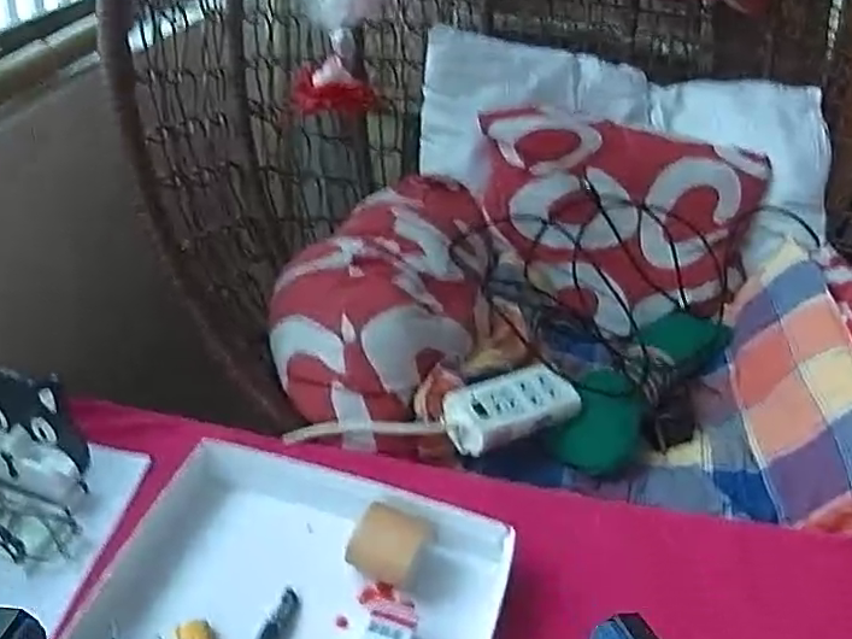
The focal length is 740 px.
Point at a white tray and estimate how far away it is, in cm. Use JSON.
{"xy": [207, 493], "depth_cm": 58.7}
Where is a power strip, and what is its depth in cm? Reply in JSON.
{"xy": [509, 403], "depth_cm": 63.3}
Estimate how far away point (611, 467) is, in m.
0.636
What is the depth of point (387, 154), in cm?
91.2
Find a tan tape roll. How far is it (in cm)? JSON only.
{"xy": [391, 541], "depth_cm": 50.2}
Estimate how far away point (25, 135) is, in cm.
65.1
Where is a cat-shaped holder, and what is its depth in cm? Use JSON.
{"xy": [21, 427], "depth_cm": 56.2}
